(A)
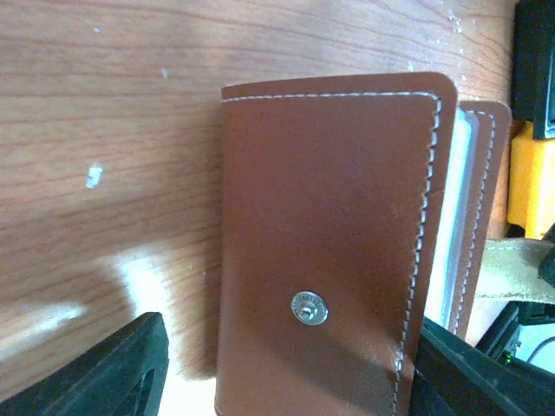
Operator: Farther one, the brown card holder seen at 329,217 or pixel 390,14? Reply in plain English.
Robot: Between pixel 390,14 and the brown card holder seen at 329,217, the one that lies farther from the camera is pixel 390,14.
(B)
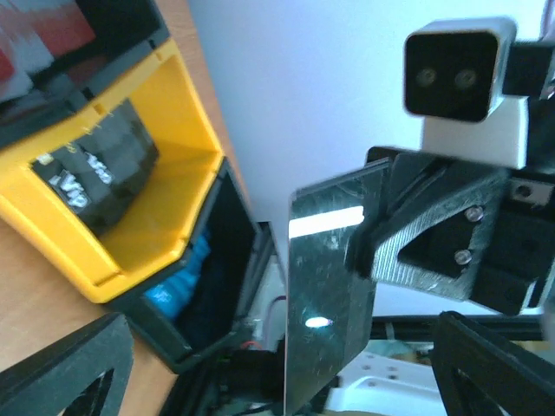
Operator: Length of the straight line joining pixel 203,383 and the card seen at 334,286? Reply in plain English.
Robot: The straight-line distance between pixel 203,383 and the card seen at 334,286 is 338 millimeters.
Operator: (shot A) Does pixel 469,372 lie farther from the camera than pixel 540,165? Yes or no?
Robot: No
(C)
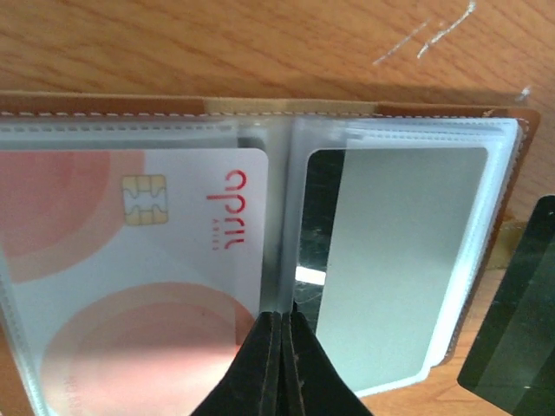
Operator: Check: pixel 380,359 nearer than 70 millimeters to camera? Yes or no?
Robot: No
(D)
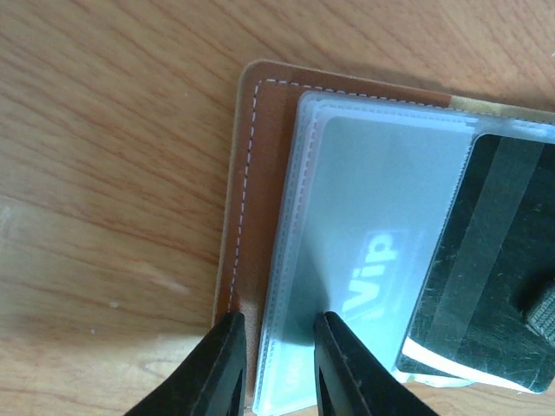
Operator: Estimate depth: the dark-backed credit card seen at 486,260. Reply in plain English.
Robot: From the viewpoint of this photo, the dark-backed credit card seen at 486,260 is 108 millimeters away.
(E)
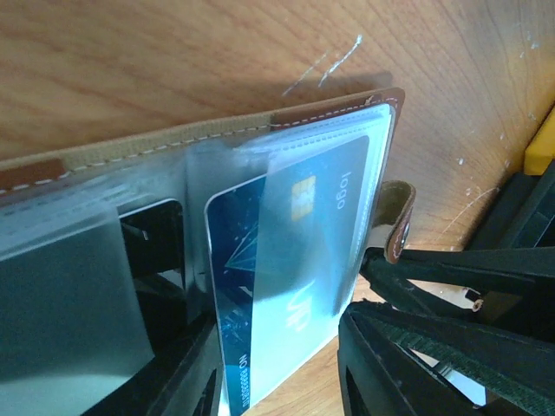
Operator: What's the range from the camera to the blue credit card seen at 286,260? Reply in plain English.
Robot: The estimated depth of the blue credit card seen at 286,260 from the camera is 92 millimeters.
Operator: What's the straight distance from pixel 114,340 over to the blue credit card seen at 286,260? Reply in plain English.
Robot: The 3D distance between pixel 114,340 and the blue credit card seen at 286,260 comes to 45 millimeters.
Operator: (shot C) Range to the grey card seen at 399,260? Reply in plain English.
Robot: The depth of the grey card seen at 399,260 is 98 millimeters.
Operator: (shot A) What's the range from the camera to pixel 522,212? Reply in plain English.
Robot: The distance between the lens and pixel 522,212 is 344 millimeters.
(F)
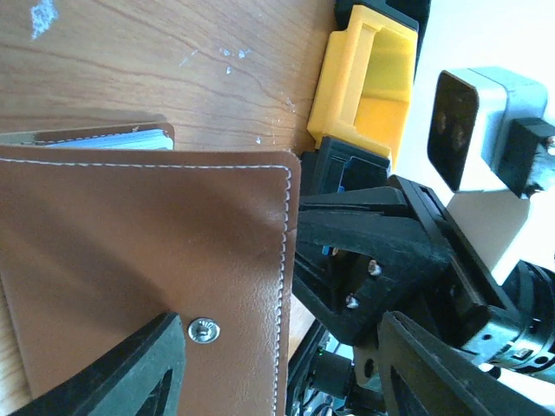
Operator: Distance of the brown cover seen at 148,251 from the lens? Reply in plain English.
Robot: Measured from the camera, the brown cover seen at 148,251 is 90 millimeters away.
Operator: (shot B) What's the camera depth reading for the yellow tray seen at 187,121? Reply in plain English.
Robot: The yellow tray seen at 187,121 has a depth from the camera of 322 millimeters.
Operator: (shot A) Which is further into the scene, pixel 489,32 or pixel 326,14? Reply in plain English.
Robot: Of pixel 489,32 and pixel 326,14, the camera is farther from pixel 489,32.
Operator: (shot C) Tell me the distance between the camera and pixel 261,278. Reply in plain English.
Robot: The distance between the camera and pixel 261,278 comes out to 88 millimeters.
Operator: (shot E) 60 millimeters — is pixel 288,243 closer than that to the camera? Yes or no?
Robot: No
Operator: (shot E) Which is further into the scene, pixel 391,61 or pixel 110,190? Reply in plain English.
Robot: Of pixel 391,61 and pixel 110,190, the more remote from the camera is pixel 391,61.
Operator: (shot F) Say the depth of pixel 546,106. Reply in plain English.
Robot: The estimated depth of pixel 546,106 from the camera is 112 millimeters.
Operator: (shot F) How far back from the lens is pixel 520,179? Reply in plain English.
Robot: Pixel 520,179 is at a depth of 116 millimeters.
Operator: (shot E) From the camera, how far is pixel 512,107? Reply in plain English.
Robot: Pixel 512,107 has a depth from the camera of 228 millimeters.
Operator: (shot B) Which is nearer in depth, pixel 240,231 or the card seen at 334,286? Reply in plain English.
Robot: Of the two, pixel 240,231 and the card seen at 334,286, the one nearest the camera is the card seen at 334,286.
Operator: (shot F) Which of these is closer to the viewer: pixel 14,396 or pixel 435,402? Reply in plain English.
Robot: Of pixel 14,396 and pixel 435,402, the one in front from the camera's view is pixel 435,402.
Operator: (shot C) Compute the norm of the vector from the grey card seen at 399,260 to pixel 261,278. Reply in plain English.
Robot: The actual distance between the grey card seen at 399,260 and pixel 261,278 is close to 41 millimeters.
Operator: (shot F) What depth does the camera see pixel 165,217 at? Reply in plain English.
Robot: The camera is separated from pixel 165,217 by 86 millimeters.
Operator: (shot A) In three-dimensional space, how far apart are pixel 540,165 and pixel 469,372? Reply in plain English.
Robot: As the crow flies, pixel 540,165 to pixel 469,372 is 330 millimeters.
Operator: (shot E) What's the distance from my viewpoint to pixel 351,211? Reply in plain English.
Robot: Pixel 351,211 is at a depth of 106 millimeters.
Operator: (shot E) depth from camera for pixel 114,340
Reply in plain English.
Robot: Measured from the camera, pixel 114,340 is 72 millimeters away.
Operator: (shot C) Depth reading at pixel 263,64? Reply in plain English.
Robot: Pixel 263,64 is at a depth of 79 millimeters.
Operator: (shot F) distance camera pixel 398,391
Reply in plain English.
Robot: Measured from the camera, pixel 398,391 is 80 millimeters away.
